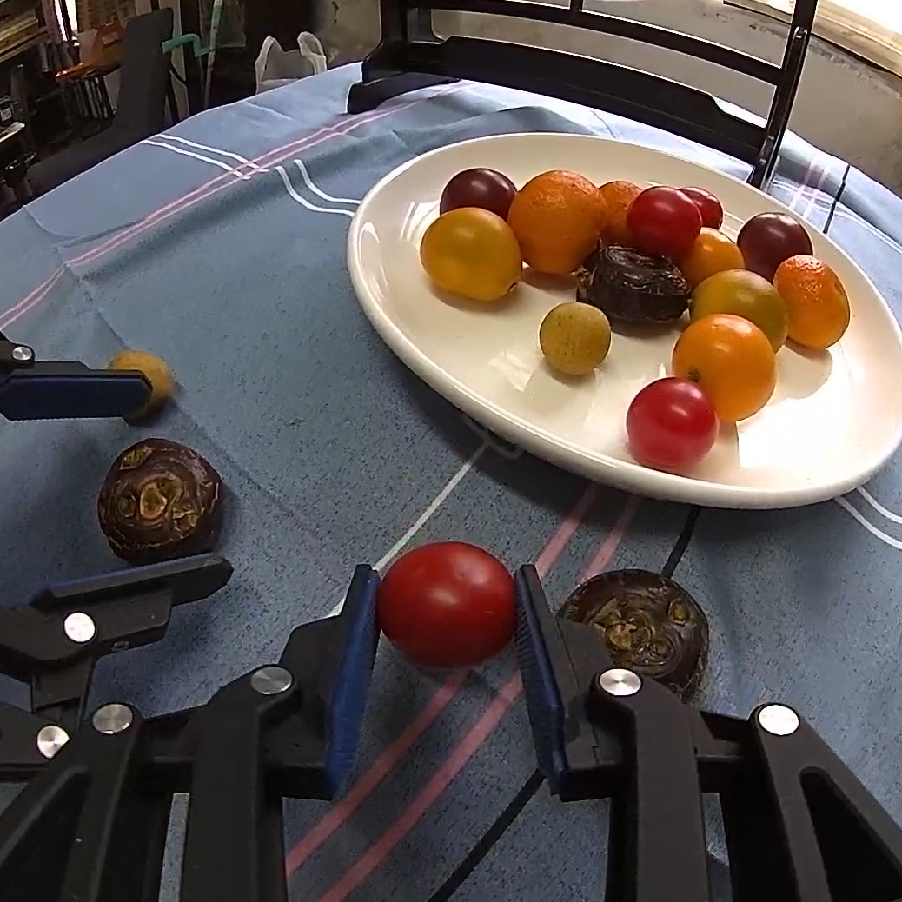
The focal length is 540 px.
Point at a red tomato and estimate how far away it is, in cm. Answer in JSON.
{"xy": [447, 615], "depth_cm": 10.6}
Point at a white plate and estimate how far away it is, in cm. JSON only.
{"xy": [871, 394], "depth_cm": 17.1}
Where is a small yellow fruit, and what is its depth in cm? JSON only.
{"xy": [161, 374], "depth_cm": 18.1}
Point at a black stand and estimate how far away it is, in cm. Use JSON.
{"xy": [575, 81], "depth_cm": 34.7}
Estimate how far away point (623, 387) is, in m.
0.188
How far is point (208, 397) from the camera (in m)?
0.193
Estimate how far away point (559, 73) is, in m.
0.351
